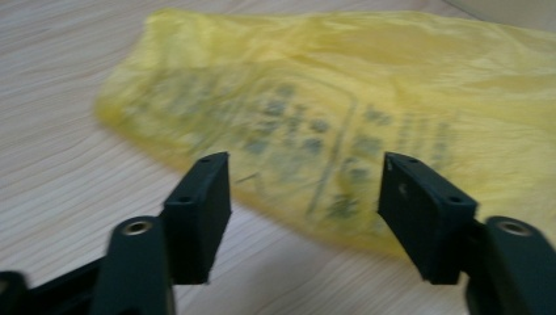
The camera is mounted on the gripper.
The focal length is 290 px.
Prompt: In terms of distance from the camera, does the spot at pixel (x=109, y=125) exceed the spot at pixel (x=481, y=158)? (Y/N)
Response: Y.

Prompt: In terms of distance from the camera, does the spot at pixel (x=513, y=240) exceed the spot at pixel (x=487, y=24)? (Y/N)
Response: N.

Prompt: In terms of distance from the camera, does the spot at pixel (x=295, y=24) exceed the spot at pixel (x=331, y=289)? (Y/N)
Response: Y.

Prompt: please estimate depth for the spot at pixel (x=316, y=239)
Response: 13.4 centimeters.

